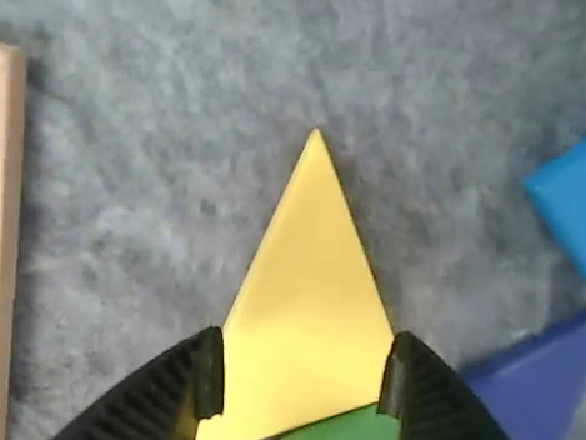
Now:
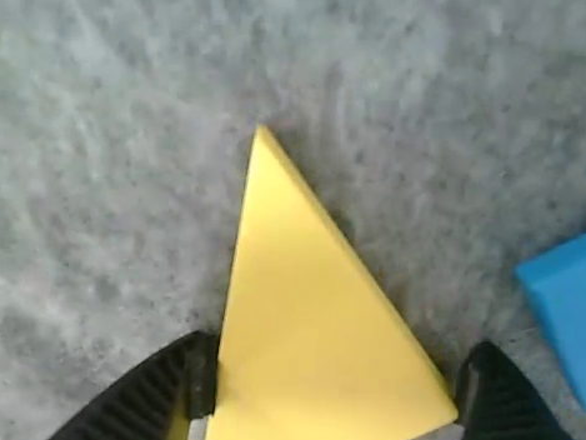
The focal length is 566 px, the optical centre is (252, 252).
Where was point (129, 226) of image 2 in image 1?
[224, 150]
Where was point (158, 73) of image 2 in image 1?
[239, 9]
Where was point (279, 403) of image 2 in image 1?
[368, 291]
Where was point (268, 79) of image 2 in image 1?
[329, 0]
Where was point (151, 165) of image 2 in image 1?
[239, 91]
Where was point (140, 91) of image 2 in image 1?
[226, 28]
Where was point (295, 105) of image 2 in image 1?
[354, 19]
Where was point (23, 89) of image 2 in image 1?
[132, 41]
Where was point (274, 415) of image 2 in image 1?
[364, 304]
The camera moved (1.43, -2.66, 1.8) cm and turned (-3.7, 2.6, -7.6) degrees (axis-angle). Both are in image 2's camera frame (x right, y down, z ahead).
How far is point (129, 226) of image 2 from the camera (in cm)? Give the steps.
Same point in image 1: (224, 150)
Lens distortion: small
Without the rotation = (224, 150) rotated by (3.7, -2.6, 7.6) degrees = (214, 107)
Disparity in y = 107 - 226 = -119 px
Pixels from centre = 107 - 252 = -145 px
Depth = (focal length × move down - pixels from centre × move ahead) / disparity = (566 × (-2.66) - (-145) × 1.8) / (-119) = (-1505.56 - (-261)) / (-119) = -1244.56 / (-119) = 10.5 cm
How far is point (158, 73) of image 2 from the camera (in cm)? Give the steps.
Same point in image 1: (239, 9)
Lens distortion: small
Without the rotation = (239, 9) rotated by (3.7, -2.6, 7.6) degrees = (248, -37)
Disparity in y = -37 - 73 = -110 px
Pixels from centre = -37 - 252 = -289 px
Depth = (focal length × move down - pixels from centre × move ahead) / disparity = (566 × (-2.66) - (-289) × 1.8) / (-110) = (-1505.56 - (-520.2)) / (-110) = -985.36 / (-110) = 9.0 cm
